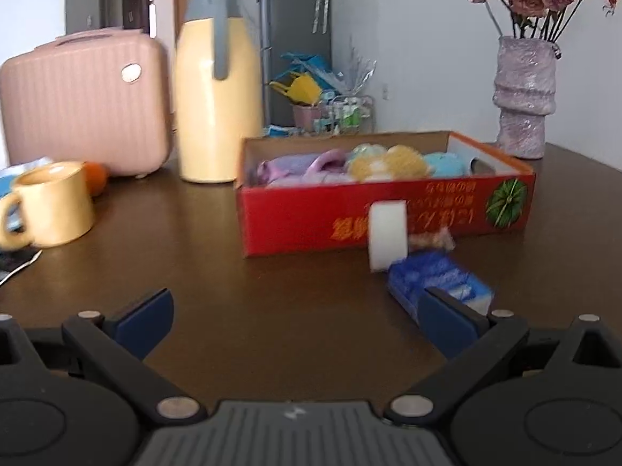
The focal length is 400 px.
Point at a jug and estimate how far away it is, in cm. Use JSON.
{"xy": [217, 67], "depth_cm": 53.3}
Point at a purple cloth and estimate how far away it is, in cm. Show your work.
Pixel: (333, 159)
Opposite edges: (257, 173), (346, 159)
Size in pixels = sqrt((346 - 257)^2 + (173 - 159)^2) = 90 px
True size ≈ 11.2 cm
Depth = focal length * true size / size in pixels = 400 * 11.2 / 90 = 49.8 cm
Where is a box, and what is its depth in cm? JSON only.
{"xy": [279, 219], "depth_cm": 37.7}
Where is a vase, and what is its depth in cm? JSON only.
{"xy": [524, 96], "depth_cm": 67.4}
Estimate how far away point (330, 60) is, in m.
3.149
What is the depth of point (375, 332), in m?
0.277
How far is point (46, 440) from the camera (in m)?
0.042
